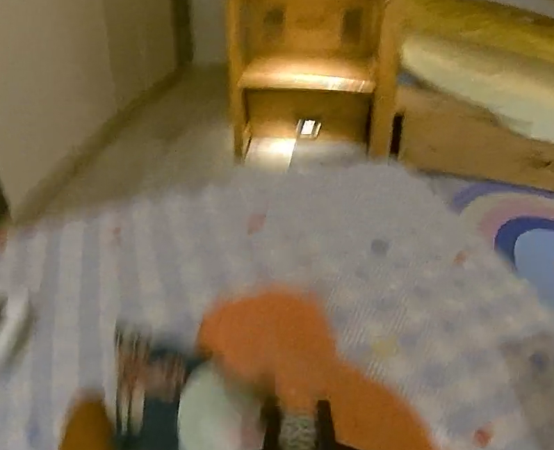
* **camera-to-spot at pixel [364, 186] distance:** 382 mm
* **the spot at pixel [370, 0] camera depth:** 1346 mm
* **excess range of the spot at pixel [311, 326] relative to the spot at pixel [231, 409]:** 35 mm
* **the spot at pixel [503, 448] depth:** 168 mm
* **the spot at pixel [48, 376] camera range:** 217 mm
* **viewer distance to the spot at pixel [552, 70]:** 1409 mm
